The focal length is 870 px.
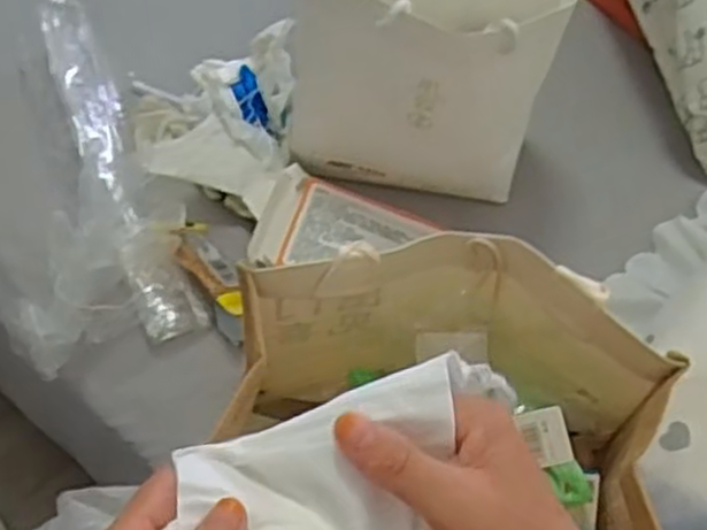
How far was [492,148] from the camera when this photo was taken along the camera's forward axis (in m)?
0.726

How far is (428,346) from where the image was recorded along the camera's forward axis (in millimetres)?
609

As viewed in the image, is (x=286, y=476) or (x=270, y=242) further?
(x=270, y=242)

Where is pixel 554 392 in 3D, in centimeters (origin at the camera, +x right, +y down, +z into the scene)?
(13.8, 9.0, 59.4)

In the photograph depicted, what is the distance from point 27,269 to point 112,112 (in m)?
0.157

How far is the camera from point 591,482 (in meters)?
0.535

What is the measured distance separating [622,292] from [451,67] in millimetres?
268

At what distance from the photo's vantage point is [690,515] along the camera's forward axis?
1.789 feet

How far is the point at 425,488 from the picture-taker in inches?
12.78

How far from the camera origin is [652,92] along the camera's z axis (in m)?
0.859

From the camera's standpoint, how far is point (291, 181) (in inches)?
29.63

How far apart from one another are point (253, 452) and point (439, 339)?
0.270 metres

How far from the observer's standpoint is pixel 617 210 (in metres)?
0.844

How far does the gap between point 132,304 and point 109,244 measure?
5.0cm

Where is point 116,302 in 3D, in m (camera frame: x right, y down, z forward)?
(-0.186, 0.032, 0.685)

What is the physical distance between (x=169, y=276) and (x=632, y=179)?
1.475 ft

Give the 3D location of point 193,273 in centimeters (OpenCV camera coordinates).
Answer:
(-12.7, 0.9, 69.6)

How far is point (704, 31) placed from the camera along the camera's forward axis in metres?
0.763
